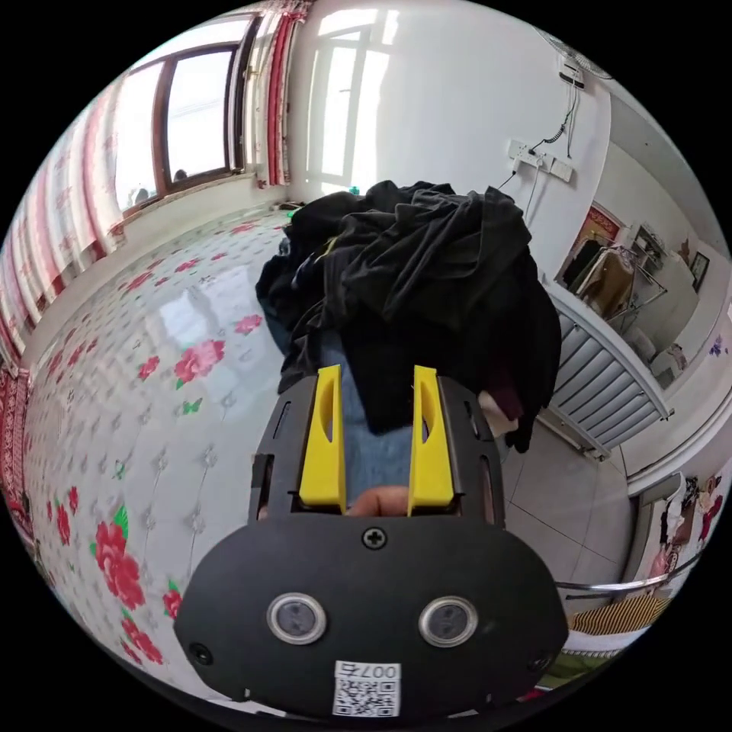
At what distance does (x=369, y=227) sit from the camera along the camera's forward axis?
32.2 centimetres

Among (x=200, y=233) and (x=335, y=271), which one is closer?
(x=335, y=271)

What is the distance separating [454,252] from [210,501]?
0.586 m

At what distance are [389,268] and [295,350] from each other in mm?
267

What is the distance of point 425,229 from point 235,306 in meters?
0.633

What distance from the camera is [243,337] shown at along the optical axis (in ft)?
1.764

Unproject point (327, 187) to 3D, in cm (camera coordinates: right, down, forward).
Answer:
(-34.1, -162.4, 143.8)

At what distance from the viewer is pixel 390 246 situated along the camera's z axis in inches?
11.80

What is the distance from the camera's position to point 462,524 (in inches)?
1.80

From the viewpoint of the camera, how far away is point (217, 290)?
68.6 centimetres

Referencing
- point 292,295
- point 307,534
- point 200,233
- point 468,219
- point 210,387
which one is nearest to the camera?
point 307,534

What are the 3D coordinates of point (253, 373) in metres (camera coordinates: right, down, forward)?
(-0.269, 0.001, 0.468)

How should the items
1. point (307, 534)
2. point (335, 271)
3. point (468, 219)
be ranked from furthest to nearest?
point (335, 271), point (468, 219), point (307, 534)

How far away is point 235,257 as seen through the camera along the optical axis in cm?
87.0

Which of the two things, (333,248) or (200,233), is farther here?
(200,233)

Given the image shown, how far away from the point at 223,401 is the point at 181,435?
5.03 inches

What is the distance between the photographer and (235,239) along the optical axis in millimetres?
1047

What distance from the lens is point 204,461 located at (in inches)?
12.99

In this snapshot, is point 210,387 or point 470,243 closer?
point 470,243

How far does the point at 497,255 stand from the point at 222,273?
3.356 feet

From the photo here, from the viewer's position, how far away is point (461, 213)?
0.245 meters

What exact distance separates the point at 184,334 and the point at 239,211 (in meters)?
1.627

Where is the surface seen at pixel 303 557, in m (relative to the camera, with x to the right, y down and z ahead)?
(-0.016, 0.046, 0.040)
